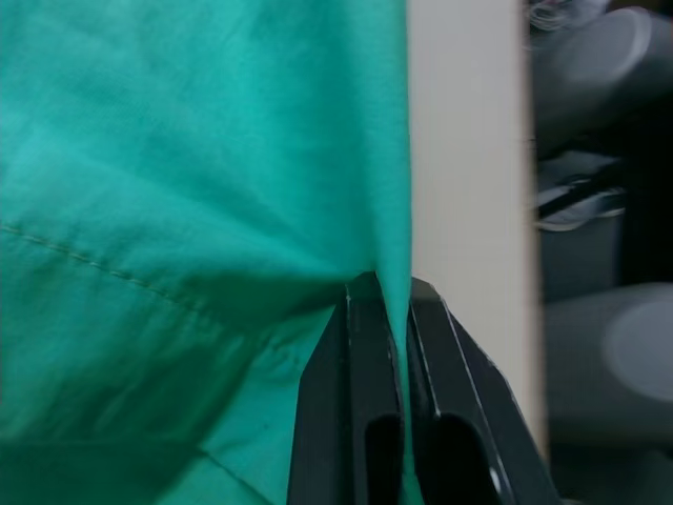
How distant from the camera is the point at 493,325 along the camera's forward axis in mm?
97

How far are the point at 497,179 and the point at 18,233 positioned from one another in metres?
0.109

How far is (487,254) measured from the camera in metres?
0.103

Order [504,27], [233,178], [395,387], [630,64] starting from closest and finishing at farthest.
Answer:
[395,387] → [233,178] → [504,27] → [630,64]

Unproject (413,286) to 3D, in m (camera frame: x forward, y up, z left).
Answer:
(0.076, -0.006, -0.015)

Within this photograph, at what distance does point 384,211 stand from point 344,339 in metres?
0.029

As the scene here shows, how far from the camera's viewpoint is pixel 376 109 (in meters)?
0.090

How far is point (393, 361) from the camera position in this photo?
0.064 m

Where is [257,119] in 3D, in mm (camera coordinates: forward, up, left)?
(97, 31, 18)

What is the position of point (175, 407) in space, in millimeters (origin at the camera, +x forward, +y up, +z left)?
(82, -31, 32)

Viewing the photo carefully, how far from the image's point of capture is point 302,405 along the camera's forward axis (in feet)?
0.198

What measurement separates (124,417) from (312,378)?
0.040m

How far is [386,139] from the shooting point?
89 mm

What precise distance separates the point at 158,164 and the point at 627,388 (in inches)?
9.82

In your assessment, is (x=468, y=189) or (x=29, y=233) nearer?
(x=29, y=233)

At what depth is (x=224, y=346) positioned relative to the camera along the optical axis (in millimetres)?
86

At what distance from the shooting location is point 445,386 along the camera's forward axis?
62 mm

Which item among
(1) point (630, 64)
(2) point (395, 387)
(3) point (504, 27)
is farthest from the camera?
(1) point (630, 64)

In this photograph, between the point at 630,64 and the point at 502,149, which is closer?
the point at 502,149

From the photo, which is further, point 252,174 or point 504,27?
point 504,27

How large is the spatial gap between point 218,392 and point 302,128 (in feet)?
0.200

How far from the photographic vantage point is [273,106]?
0.098m
